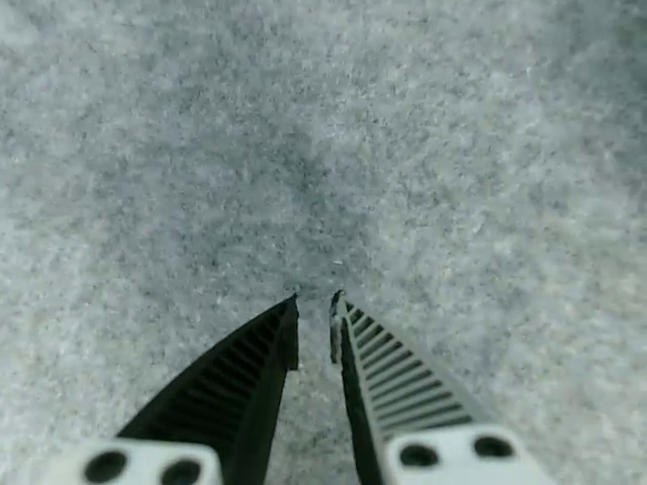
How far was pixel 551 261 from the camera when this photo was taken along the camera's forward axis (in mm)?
126

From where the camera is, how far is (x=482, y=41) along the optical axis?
130 mm

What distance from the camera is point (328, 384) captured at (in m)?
0.139

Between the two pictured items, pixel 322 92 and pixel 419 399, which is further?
pixel 322 92

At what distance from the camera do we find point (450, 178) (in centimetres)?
13.2

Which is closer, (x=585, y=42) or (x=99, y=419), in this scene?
(x=585, y=42)

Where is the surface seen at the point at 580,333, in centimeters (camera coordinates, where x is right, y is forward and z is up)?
(7.0, 12.4, -2.5)

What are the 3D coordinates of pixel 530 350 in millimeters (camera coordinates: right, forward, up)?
(57, 127, -30)

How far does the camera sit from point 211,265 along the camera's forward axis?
0.147 m

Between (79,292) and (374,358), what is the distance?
11.1 cm

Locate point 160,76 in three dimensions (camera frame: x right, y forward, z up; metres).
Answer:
(-0.054, 0.152, 0.055)

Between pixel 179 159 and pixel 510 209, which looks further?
pixel 179 159

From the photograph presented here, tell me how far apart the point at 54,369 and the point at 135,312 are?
3.8 cm

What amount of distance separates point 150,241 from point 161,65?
59 mm

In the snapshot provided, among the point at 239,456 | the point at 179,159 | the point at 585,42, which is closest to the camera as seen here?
the point at 239,456

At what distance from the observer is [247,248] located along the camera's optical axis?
0.145 metres

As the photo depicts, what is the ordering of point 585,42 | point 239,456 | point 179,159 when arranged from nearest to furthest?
point 239,456 → point 585,42 → point 179,159

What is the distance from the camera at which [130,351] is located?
0.153 m

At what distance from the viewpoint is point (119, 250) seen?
0.154m

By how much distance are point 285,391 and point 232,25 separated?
0.383 ft

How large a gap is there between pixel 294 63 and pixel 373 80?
2.6 centimetres

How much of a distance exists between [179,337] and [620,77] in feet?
0.492

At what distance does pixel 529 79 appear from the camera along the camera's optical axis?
12.8 cm
